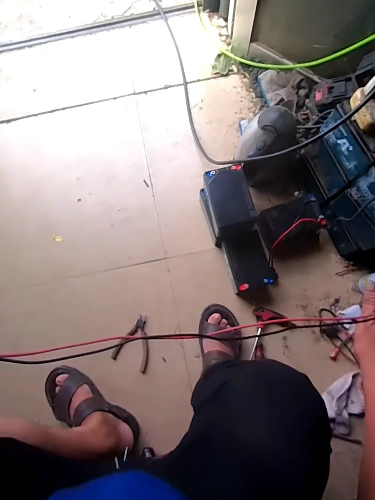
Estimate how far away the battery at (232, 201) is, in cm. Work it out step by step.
Edge pixels: (216, 169), (238, 235)
Actual size parallel to the image plane ≈ 17.8 cm
Apparent size = √((238 − 216)² + (235 − 169)²) = 70 px
Focal length ≈ 290 px
Distance = focal length × actual size ÷ apparent size = 290 × 17.8 ÷ 70 = 73.7 cm
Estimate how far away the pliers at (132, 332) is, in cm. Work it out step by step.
Edge pixels: (141, 315), (141, 373)
Actual size parallel to the image plane ≈ 16.6 cm
Apparent size = 373 − 315 = 58 px
Distance = focal length × actual size ÷ apparent size = 290 × 16.6 ÷ 58 = 83.0 cm
